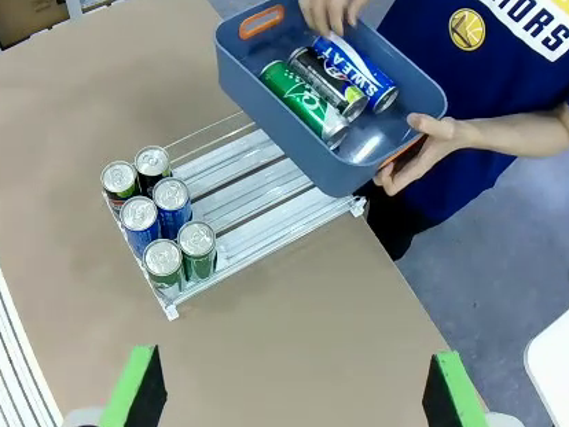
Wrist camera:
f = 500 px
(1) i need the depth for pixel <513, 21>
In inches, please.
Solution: 23.0 inches
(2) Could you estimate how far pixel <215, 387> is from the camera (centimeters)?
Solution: 71.0 centimeters
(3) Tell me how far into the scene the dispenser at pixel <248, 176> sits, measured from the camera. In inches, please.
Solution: 34.0 inches
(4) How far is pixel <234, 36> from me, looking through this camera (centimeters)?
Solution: 64.3 centimeters
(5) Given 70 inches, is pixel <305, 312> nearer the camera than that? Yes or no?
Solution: Yes
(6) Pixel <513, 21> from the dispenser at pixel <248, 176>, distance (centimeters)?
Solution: 50.4 centimeters
